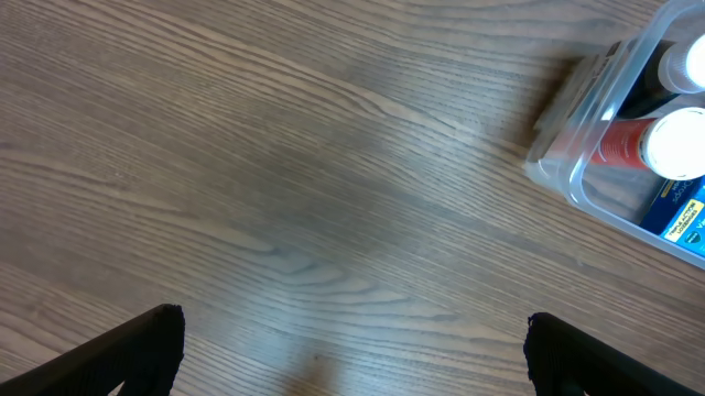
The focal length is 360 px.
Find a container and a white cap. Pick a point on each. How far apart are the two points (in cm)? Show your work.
Container: pixel (610, 191), depth ~ 31.0 cm
White cap: pixel (681, 65), depth ~ 19.0 cm
Offset across the image ~ 8.2 cm
Depth offset = 31.0 - 19.0 = 12.0 cm
Distance = sqrt(offset across the image**2 + depth offset**2) = sqrt(8.2**2 + 12.0**2) = 14.5 cm
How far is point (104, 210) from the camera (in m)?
0.337
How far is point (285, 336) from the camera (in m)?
0.348
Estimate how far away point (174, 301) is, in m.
0.349
